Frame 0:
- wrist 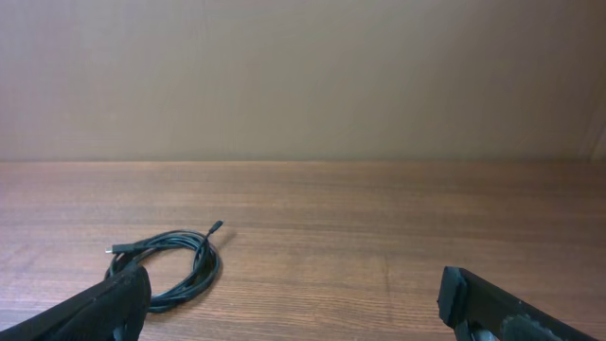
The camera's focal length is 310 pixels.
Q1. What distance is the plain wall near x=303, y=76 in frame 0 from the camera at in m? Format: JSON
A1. {"answer_m": 0.578}

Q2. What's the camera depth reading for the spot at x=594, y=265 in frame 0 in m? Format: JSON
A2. {"answer_m": 0.343}

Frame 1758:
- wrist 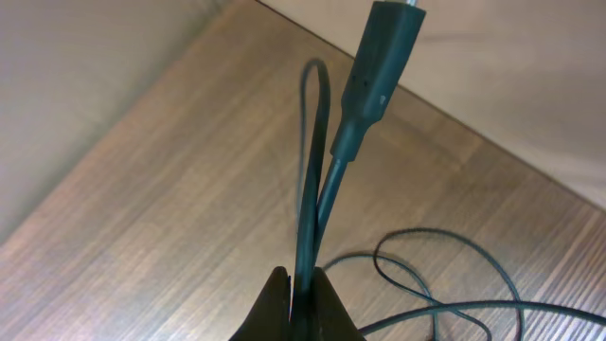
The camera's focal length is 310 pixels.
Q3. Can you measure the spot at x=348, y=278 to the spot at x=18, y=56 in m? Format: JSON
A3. {"answer_m": 0.406}

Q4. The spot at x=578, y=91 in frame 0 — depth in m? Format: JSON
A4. {"answer_m": 0.545}

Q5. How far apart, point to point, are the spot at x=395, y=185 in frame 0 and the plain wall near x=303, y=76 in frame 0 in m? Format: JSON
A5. {"answer_m": 0.261}

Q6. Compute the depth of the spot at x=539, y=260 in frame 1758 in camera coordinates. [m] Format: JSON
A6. {"answer_m": 0.293}

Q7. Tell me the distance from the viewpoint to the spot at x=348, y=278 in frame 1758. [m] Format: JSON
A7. {"answer_m": 0.320}

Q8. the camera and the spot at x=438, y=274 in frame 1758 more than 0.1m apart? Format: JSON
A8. {"answer": true}

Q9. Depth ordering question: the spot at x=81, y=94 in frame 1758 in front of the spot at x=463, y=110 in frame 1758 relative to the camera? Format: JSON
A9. {"answer": false}

